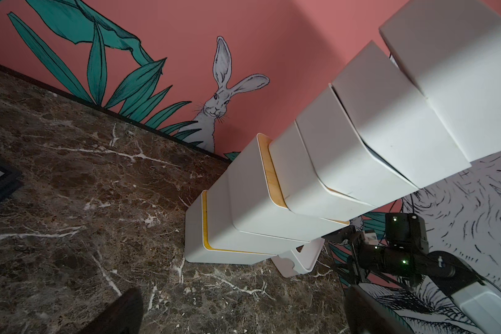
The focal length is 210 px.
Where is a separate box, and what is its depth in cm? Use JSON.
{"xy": [398, 125], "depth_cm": 21.5}
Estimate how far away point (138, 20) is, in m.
0.424
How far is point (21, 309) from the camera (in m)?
0.291
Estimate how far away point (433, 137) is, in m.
0.229
